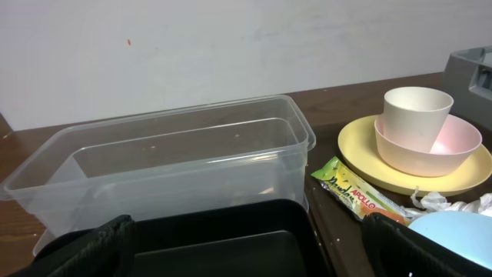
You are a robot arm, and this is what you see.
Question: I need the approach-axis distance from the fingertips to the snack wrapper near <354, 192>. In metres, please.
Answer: 0.171 m.

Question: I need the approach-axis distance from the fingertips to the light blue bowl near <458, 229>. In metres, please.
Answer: 0.090 m.

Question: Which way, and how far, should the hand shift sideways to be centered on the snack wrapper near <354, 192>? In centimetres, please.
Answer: Right by 13.0 cm.

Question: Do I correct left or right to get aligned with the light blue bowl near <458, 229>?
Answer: Right.

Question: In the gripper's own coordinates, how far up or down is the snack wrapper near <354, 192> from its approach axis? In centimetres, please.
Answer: Down by 11.9 cm.

